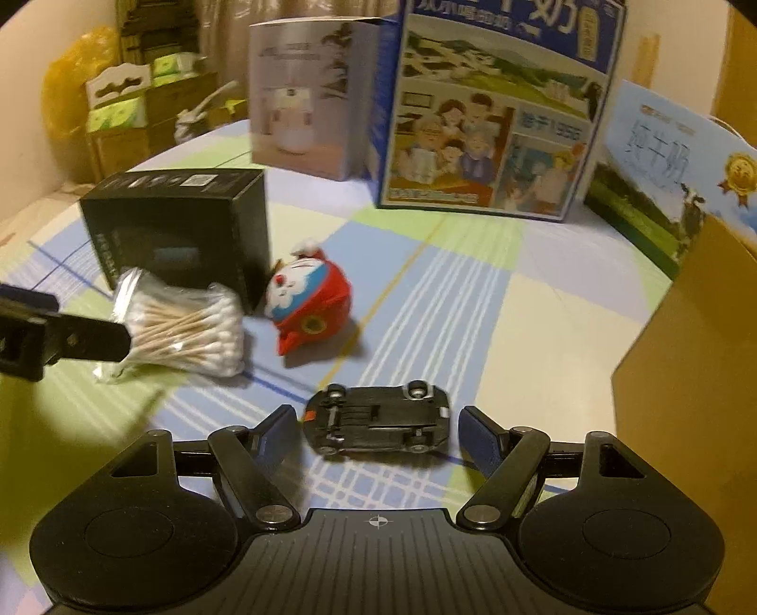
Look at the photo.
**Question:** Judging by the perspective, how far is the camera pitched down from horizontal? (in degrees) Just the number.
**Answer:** 42

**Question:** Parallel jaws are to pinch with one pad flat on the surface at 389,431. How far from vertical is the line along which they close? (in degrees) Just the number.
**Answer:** 73

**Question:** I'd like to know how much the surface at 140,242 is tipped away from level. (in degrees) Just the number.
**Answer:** 85

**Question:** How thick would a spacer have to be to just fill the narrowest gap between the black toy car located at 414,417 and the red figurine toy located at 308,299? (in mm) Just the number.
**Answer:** 37

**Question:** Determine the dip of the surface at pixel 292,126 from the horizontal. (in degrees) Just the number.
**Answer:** 89

